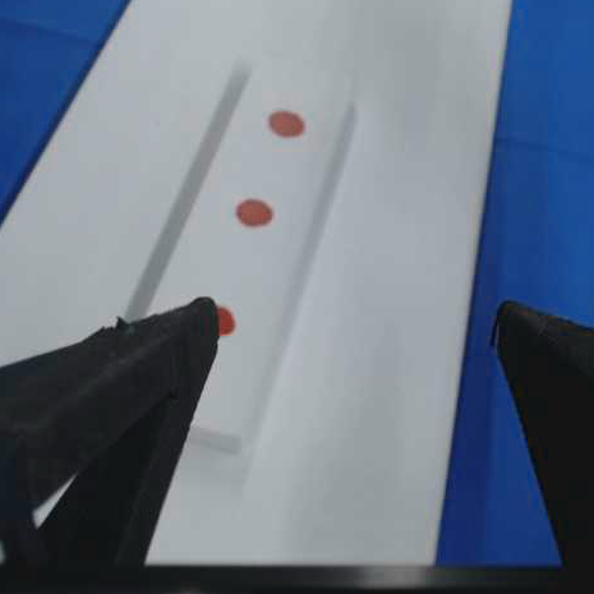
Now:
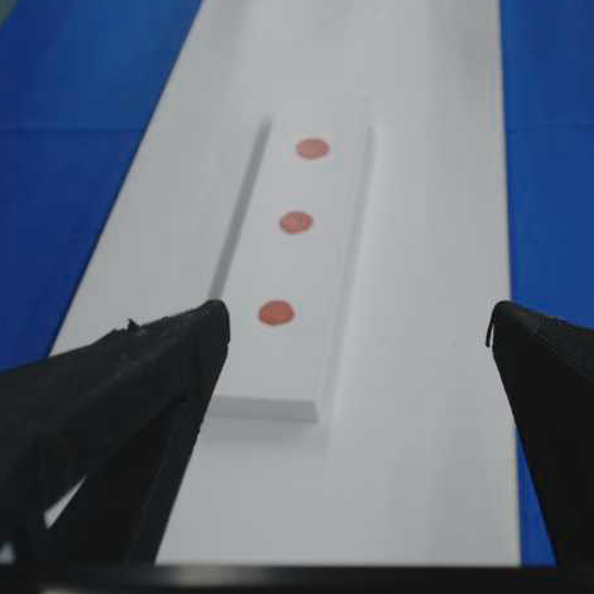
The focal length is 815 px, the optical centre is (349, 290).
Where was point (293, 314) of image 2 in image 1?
[233, 325]
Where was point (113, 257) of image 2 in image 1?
[42, 203]
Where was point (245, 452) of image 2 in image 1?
hidden
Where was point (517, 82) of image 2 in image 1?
[513, 86]
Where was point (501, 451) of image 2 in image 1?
[424, 519]
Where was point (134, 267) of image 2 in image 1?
[65, 222]
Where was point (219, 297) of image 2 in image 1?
[155, 279]
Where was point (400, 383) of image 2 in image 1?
[333, 422]
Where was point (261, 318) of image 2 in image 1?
hidden
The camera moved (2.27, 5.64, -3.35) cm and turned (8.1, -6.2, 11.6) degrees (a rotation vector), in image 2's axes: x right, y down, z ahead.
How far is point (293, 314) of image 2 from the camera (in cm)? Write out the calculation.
Match in image 1: (233, 325)
Lens distortion: small
Corrected for the turn = (233, 325) rotated by (-8.1, 6.2, -11.6) degrees = (341, 454)
Disparity in y = 454 - 314 = 140 px
Pixels from centre = 454 - 290 = 164 px
Depth = (focal length × move down - pixels from centre × move ahead) / disparity = (815 × 5.64 - 164 × (-3.35)) / 140 = (4596.6 - (-549.4)) / 140 = 5146 / 140 = 36.8 cm
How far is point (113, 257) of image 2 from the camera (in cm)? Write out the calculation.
Match in image 1: (42, 203)
Lens distortion: small
Corrected for the turn = (42, 203) rotated by (-8.1, 6.2, -11.6) degrees = (139, 371)
Disparity in y = 371 - 257 = 114 px
Pixels from centre = 371 - 290 = 81 px
Depth = (focal length × move down - pixels from centre × move ahead) / disparity = (815 × 5.64 - 81 × (-3.35)) / 114 = (4596.6 - (-271.35)) / 114 = 4867.95 / 114 = 42.7 cm
